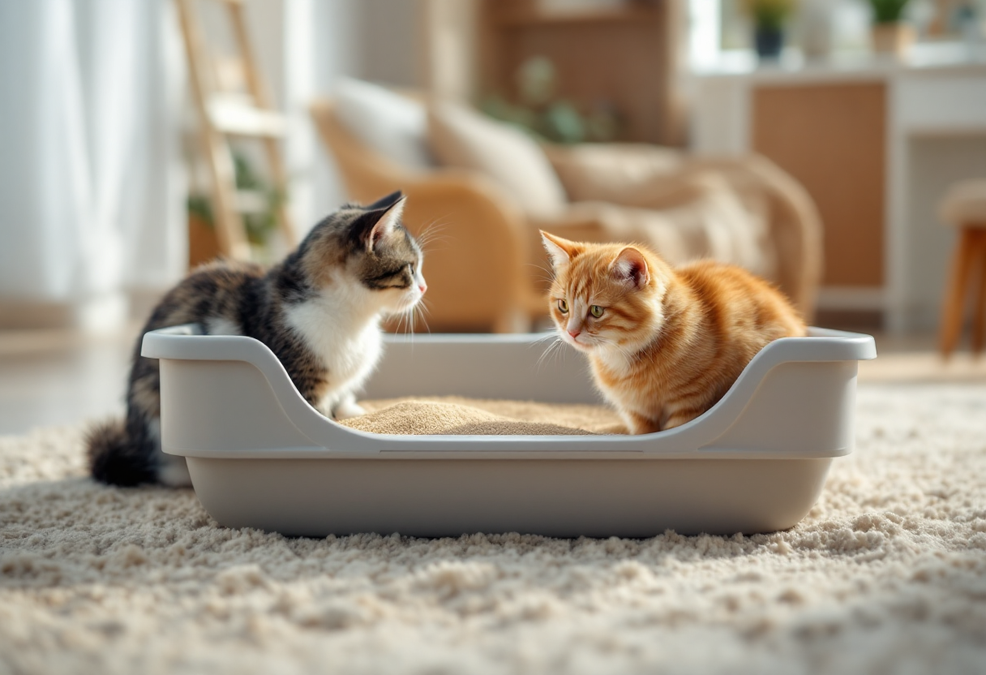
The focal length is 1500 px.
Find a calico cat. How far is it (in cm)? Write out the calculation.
Pixel: (285, 320)
Opposite edges: (90, 456), (412, 237)
Size in the image = sqrt((412 - 90)^2 + (456 - 237)^2) = 389 px
True size ≈ 30.1 cm
Distance from the camera = focal length * true size / size in the image = 1500 * 30.1 / 389 = 116.1 cm
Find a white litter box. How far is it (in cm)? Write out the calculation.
Pixel: (502, 474)
Opposite edges: (162, 439), (852, 444)
Size in the image = sqrt((852 - 162)^2 + (444 - 439)^2) = 690 px
True size ≈ 47.0 cm
Distance from the camera = focal length * true size / size in the image = 1500 * 47.0 / 690 = 102.2 cm
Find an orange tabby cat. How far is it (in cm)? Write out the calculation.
Pixel: (662, 327)
Opposite edges: (551, 297), (802, 334)
Size in the image = sqrt((802 - 551)^2 + (334 - 297)^2) = 254 px
True size ≈ 18.2 cm
Distance from the camera = focal length * true size / size in the image = 1500 * 18.2 / 254 = 107.5 cm
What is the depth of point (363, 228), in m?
1.137
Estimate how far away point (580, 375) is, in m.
1.327
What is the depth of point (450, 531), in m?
1.034
